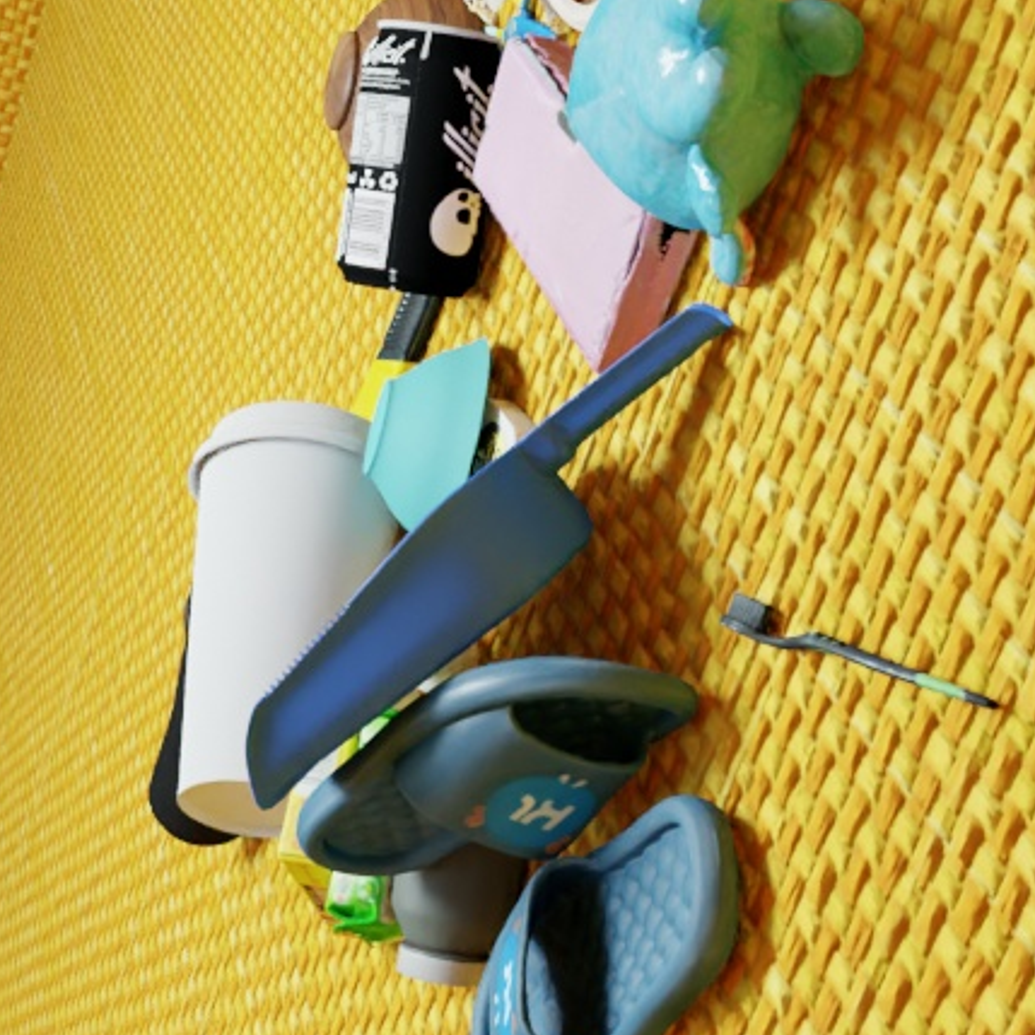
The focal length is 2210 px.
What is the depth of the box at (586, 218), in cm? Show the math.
Edge pixels: (502, 48), (670, 313)
Real size across the line of sight: about 15.5 cm
Apparent size = sqrt((670 - 502)^2 + (313 - 48)^2) = 314 px
Distance = focal length * real size / apparent size = 2210 * 15.5 / 314 = 109.1 cm
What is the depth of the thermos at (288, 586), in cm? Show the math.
Edge pixels: (296, 402), (277, 833)
Real size across the line of sight: about 23.9 cm
Apparent size = sqrt((296 - 277)^2 + (833 - 402)^2) = 431 px
Distance = focal length * real size / apparent size = 2210 * 23.9 / 431 = 122.5 cm
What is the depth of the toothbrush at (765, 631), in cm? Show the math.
Edge pixels: (731, 598), (994, 709)
Real size across the line of sight: about 10.5 cm
Apparent size = sqrt((994 - 731)^2 + (709 - 598)^2) = 285 px
Distance = focal length * real size / apparent size = 2210 * 10.5 / 285 = 81.4 cm
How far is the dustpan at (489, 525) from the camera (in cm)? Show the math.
Edge pixels: (246, 745), (732, 326)
Real size across the line of sight: about 28.5 cm
Apparent size = sqrt((732 - 246)^2 + (745 - 326)^2) = 642 px
Distance = focal length * real size / apparent size = 2210 * 28.5 / 642 = 98.1 cm
